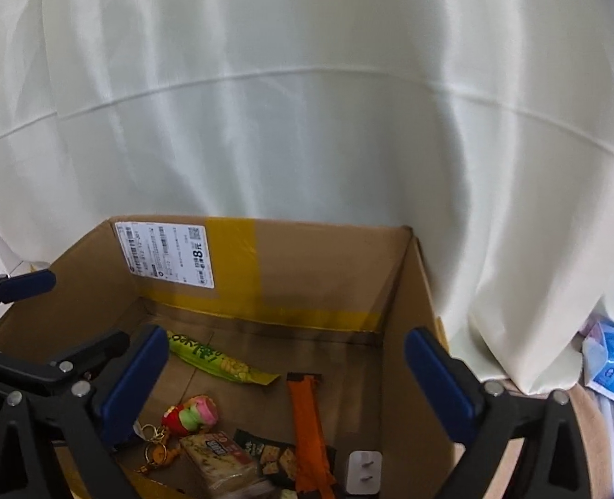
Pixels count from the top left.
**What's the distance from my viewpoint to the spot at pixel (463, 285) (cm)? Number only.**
19.0

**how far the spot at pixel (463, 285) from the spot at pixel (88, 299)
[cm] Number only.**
37.4

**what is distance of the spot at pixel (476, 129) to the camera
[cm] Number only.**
12.4

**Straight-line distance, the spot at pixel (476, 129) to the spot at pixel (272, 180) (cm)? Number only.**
18.0

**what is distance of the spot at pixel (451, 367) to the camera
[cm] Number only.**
8.1

